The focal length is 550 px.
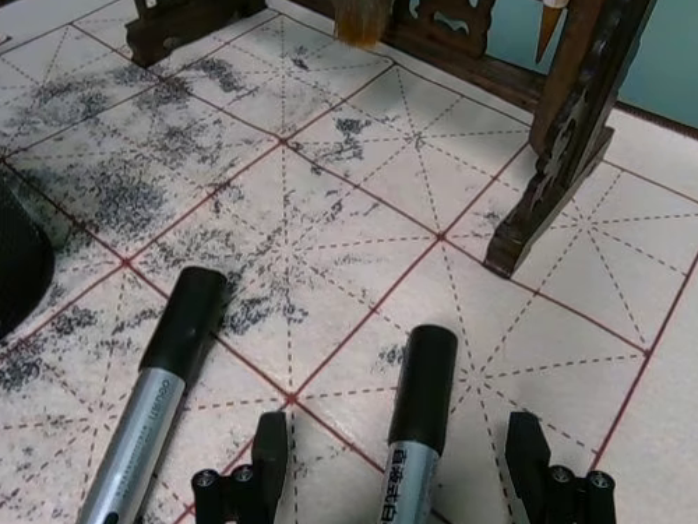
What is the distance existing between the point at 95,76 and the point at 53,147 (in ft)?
0.217

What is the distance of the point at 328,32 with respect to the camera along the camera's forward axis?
36.6 cm

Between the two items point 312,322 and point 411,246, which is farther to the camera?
point 411,246

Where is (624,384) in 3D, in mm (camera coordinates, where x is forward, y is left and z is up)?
(207, -106, -47)

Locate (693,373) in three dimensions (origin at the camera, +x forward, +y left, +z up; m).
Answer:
(0.208, -0.135, -0.044)

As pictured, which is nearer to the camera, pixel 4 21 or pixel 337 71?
pixel 337 71

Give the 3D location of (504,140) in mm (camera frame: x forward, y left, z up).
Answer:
(296, -85, 67)

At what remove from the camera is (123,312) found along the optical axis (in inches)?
9.16

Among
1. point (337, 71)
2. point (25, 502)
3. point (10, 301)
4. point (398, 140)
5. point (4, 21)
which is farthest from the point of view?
point (4, 21)

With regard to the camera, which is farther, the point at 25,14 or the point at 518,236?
the point at 25,14

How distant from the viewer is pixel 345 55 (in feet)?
1.144

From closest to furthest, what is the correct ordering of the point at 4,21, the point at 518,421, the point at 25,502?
the point at 518,421
the point at 25,502
the point at 4,21

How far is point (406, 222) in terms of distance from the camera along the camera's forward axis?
0.260 m

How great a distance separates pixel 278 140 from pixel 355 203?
0.062 meters

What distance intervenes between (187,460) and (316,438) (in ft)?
0.149

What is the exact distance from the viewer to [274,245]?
25.3 centimetres

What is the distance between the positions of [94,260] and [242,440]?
111mm

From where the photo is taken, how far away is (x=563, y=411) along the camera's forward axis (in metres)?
0.201

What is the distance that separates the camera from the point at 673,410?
0.199m

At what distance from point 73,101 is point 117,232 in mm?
113

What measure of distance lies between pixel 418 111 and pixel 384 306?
13.5 centimetres

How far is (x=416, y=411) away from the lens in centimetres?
18.5

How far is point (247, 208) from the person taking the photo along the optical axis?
26.7 centimetres
